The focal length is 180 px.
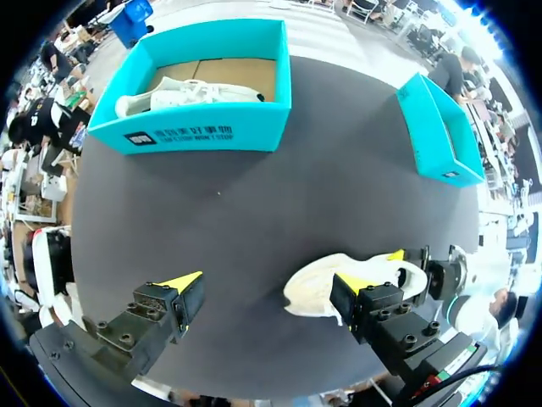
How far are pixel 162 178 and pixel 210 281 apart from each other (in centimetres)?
22.6

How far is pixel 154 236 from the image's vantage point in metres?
0.30

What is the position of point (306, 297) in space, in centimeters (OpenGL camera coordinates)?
(5.7, -14.0, -25.2)

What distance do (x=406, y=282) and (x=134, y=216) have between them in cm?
59.6

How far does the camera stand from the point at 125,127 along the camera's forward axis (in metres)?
0.20

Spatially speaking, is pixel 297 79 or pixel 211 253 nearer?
pixel 211 253

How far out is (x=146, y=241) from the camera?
0.30 meters

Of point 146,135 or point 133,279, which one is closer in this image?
point 146,135

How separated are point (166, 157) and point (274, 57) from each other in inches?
14.64

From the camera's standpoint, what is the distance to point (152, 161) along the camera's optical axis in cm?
31.5

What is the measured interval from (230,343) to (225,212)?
279 mm

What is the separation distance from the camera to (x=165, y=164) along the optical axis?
31.8cm

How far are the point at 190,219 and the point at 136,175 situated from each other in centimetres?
17.0

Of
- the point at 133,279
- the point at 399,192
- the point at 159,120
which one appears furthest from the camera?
the point at 399,192

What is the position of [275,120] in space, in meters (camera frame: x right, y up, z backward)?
(0.009, 0.121, -0.228)

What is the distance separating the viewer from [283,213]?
12.92 inches

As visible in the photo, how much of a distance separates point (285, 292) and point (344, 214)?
0.19 metres

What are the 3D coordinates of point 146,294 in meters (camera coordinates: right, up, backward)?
(-0.059, -0.042, -0.064)

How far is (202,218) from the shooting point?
31.5 centimetres

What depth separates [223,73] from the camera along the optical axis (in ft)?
1.13

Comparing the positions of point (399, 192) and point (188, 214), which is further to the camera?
point (399, 192)

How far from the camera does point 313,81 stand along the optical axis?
36.9cm

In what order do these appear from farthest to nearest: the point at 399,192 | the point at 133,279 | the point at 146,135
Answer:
the point at 399,192 → the point at 133,279 → the point at 146,135
